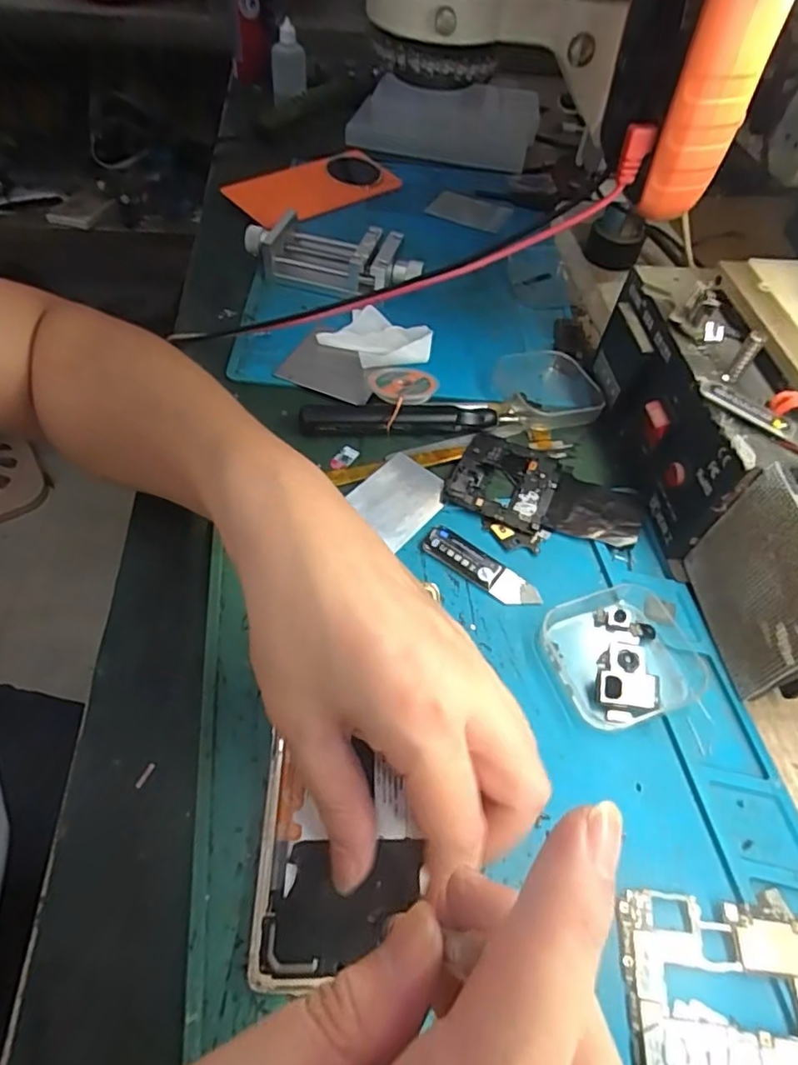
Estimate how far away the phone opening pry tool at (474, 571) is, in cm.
31.5
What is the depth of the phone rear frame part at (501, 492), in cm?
35.2
